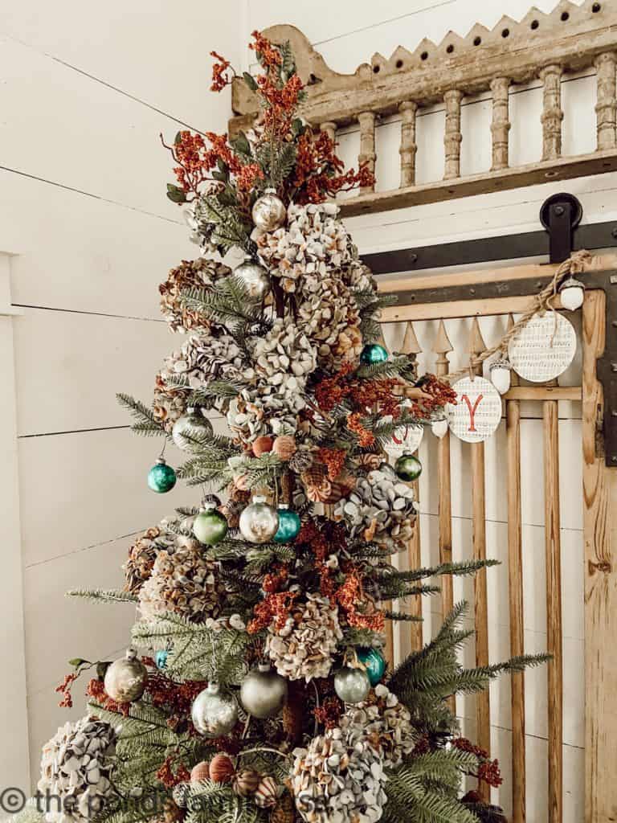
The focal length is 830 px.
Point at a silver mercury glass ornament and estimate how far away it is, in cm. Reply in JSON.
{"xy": [214, 712], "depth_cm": 94.0}
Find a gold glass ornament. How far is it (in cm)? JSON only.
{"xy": [126, 678], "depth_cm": 102.6}
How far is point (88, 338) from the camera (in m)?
1.452
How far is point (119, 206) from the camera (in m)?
1.517
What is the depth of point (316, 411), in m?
0.985
